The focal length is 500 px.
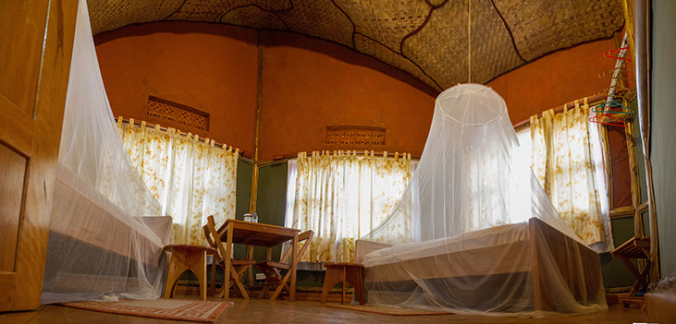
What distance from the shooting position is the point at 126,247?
3178 mm

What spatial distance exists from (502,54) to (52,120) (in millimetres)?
5790

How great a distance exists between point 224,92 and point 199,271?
13.6ft

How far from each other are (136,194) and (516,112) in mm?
4775

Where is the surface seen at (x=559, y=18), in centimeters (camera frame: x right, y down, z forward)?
(254, -164, 575)

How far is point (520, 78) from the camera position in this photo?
257 inches

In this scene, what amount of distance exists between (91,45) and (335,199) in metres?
4.75

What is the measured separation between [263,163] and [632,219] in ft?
16.1

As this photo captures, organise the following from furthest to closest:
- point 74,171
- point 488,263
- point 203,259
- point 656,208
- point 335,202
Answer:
point 335,202
point 203,259
point 488,263
point 74,171
point 656,208

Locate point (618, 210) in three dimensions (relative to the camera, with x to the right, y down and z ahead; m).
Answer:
(2.75, 0.48, 4.95)

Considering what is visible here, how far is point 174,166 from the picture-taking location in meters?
6.59

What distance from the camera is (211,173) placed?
6996 mm

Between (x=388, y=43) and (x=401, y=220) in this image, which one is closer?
(x=401, y=220)

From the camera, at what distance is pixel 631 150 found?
4.93m

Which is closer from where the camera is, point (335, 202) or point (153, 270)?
point (153, 270)

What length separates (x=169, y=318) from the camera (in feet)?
5.41

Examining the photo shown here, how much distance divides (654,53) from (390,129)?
628 cm

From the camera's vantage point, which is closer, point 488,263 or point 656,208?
point 656,208

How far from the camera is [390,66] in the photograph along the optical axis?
7988 mm

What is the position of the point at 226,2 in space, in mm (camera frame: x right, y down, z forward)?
(-1679, -2400, 7551)

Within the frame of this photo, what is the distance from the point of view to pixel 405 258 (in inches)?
173

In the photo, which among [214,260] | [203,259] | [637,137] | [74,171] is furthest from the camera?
[214,260]

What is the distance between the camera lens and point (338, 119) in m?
7.73
